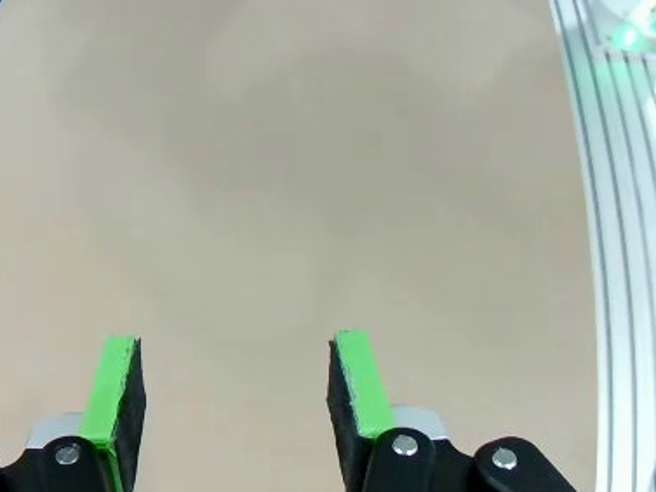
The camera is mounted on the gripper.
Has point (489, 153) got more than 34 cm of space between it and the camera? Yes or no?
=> Yes.
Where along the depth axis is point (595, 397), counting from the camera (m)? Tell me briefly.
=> The distance between the lens and point (595, 397) is 0.455 m.
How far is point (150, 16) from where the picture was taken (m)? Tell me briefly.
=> Looking through the camera, point (150, 16) is about 0.582 m away.
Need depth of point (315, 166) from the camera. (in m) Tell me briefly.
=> From where the picture was taken, point (315, 166) is about 0.521 m away.
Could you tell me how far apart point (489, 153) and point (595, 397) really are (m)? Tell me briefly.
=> The segment joining point (489, 153) and point (595, 397) has a length of 0.221 m.
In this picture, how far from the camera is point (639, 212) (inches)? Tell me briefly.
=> Looking through the camera, point (639, 212) is about 26.4 in away.
